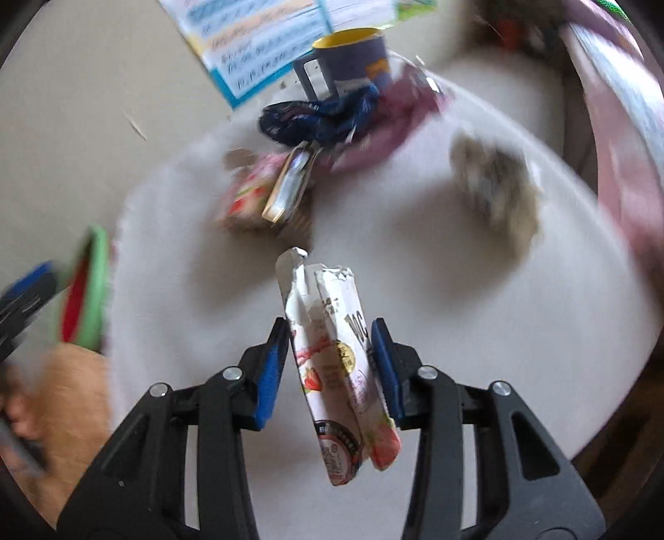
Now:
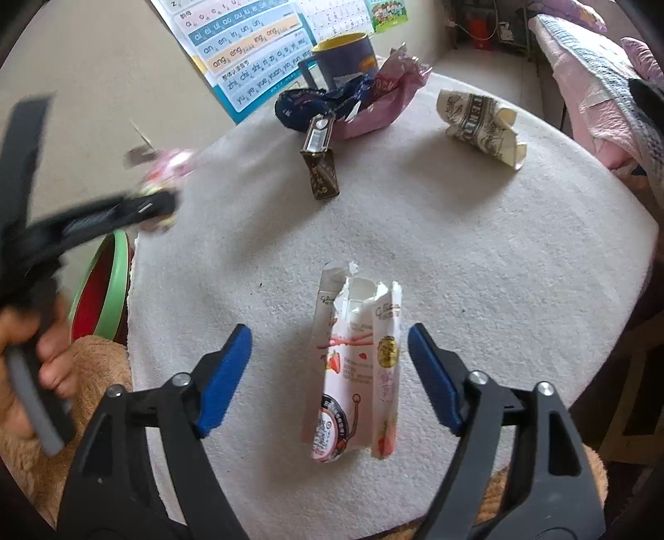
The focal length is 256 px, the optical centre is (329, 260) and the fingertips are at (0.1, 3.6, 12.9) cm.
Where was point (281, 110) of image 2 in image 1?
[266, 128]
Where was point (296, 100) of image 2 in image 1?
[284, 115]
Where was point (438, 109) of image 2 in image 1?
[451, 155]
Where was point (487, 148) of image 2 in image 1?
[496, 225]
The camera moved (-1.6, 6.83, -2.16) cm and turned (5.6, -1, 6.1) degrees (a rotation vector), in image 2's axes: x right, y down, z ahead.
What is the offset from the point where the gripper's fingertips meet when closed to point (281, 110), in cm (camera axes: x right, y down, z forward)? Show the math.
In image 1: (266, 128)
Lens distortion: too large to triangulate
Estimated depth ≈ 24.3 cm
Right of the camera ≈ -5.2 cm
Down from the camera ≈ -16.5 cm
From the fingertips = (right, down, depth) − fingertips = (-5.2, -16.5, 24.3) − (0.1, 3.6, 12.9) = (-5.3, -20.1, 11.4) cm
Would the fingertips close on that exact spot? no
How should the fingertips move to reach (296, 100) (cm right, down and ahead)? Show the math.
In image 1: (284, 115)
Lens distortion: too large to triangulate
Estimated depth ≈ 23.6 cm
Right of the camera ≈ -3.5 cm
Down from the camera ≈ -17.4 cm
From the fingertips = (right, down, depth) − fingertips = (-3.5, -17.4, 23.6) − (0.1, 3.6, 12.9) = (-3.6, -21.0, 10.7) cm
Would the fingertips close on that exact spot? no
